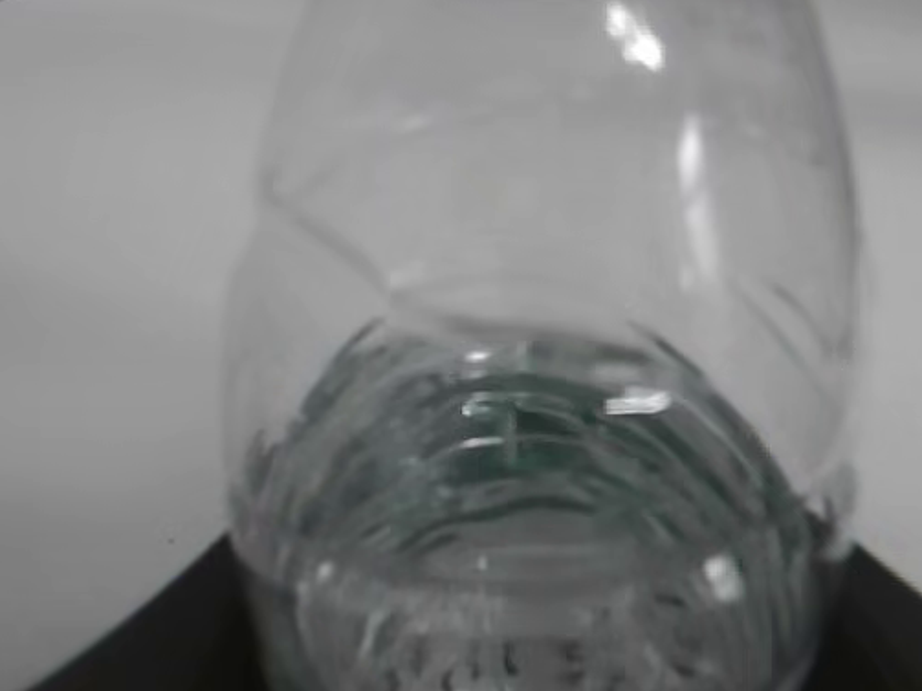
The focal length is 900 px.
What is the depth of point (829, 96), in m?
0.44
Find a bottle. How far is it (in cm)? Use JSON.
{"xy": [541, 338], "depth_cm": 27.5}
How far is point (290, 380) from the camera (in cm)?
25.8
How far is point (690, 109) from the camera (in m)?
0.42
